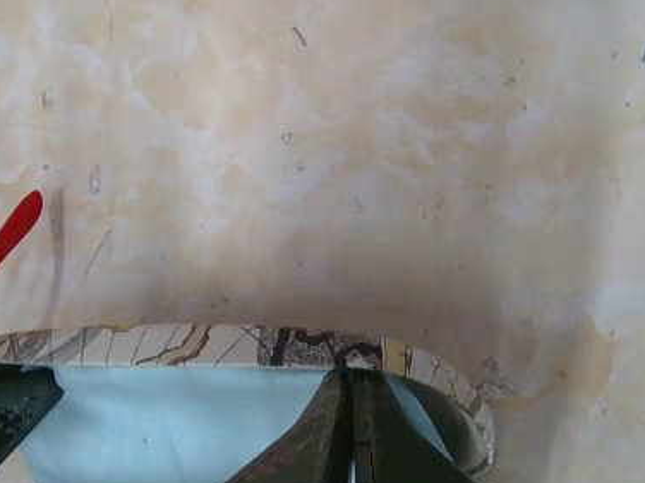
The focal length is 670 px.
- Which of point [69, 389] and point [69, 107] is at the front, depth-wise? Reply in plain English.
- Point [69, 389] sits closer.
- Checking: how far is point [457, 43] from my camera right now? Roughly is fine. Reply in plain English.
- Roughly 7 inches.
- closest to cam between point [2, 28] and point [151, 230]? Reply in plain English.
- Point [151, 230] is closer.
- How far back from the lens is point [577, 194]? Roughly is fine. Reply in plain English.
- Estimated at 7 inches.
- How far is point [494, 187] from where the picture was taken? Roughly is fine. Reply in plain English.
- Roughly 7 inches.
